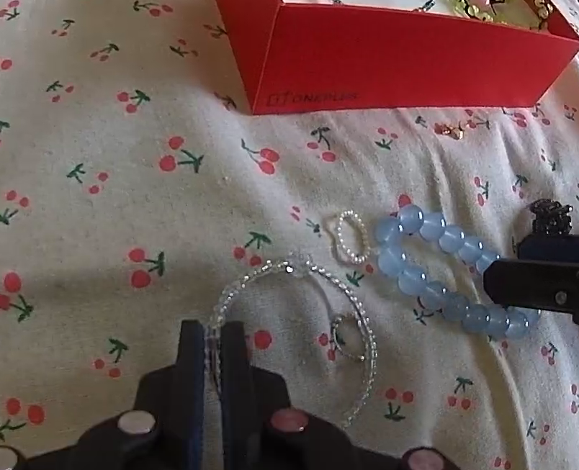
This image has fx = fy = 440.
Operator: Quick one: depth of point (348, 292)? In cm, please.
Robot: 16.0cm
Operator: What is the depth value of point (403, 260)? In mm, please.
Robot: 171mm
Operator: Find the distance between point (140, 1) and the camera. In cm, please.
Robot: 17.8cm
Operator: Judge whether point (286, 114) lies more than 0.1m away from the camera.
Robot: yes
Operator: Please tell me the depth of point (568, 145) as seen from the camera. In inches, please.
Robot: 8.8in
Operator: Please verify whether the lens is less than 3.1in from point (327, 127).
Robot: no
